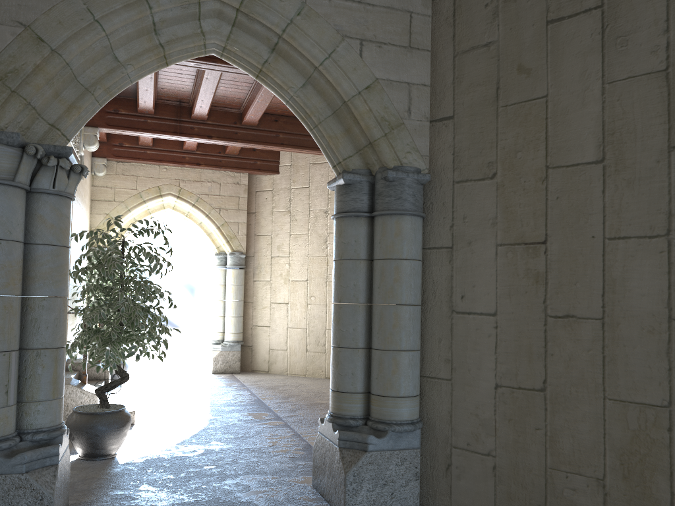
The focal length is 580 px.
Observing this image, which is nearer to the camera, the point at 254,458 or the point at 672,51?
the point at 672,51

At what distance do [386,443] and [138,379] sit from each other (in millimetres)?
5546

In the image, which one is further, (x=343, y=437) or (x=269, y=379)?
(x=269, y=379)

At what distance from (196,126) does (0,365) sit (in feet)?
16.1

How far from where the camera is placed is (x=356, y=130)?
9.88 feet

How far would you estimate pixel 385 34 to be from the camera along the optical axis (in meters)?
3.00

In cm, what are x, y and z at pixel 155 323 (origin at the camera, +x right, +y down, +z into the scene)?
(-124, 29, 397)

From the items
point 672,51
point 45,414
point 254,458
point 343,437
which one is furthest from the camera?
point 254,458

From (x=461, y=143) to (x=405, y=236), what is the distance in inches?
22.2

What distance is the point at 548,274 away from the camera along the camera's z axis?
8.72ft

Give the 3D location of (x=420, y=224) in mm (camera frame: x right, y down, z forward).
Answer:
(429, -286, 3026)

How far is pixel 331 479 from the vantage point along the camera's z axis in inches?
119

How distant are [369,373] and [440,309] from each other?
0.50 meters

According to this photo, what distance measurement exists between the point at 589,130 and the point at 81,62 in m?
2.27

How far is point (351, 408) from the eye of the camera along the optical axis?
304cm

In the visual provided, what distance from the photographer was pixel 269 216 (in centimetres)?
866

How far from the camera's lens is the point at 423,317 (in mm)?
3118

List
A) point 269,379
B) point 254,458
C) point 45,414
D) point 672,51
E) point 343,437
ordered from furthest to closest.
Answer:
1. point 269,379
2. point 254,458
3. point 343,437
4. point 45,414
5. point 672,51

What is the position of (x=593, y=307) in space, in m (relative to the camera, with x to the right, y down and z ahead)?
(1.10, 0.12, 2.51)

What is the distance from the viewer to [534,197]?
2.72m

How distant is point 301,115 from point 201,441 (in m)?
2.58

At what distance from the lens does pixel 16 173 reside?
97.2 inches
